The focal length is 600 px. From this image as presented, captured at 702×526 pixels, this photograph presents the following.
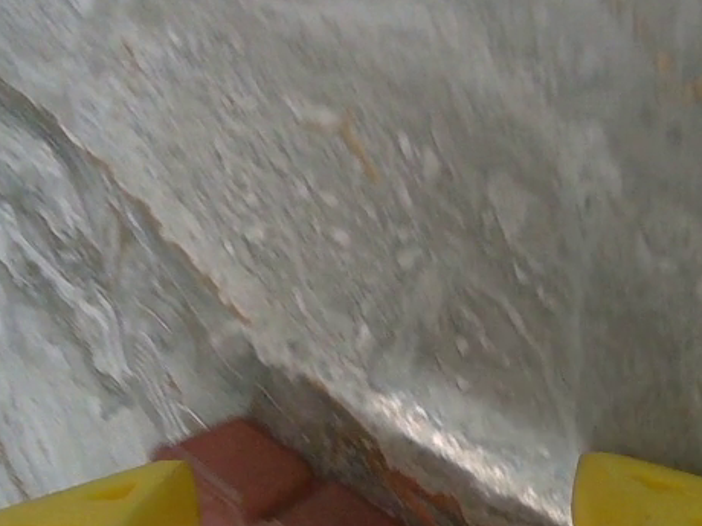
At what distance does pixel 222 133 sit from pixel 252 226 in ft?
0.071

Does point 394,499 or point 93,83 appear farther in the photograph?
point 93,83

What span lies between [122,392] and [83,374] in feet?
0.065

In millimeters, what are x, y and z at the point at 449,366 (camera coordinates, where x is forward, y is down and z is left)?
(107, 19, -18)

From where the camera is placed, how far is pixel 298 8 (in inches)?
4.51

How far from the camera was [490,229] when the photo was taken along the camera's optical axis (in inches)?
3.86

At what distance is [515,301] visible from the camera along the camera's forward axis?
9.7 cm

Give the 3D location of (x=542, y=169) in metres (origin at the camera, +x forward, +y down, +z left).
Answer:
(0.092, -0.015, -0.030)

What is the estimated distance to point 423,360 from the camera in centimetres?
10.9

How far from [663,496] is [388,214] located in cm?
6.2

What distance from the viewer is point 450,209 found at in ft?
0.334

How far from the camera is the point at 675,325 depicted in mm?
83

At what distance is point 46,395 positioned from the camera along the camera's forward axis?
196 mm

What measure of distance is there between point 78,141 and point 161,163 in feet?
0.117

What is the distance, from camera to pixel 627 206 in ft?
0.278

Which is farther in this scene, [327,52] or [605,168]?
[327,52]

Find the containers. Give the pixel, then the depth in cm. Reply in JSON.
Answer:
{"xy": [270, 481], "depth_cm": 11.8}

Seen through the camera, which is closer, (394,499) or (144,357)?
(394,499)
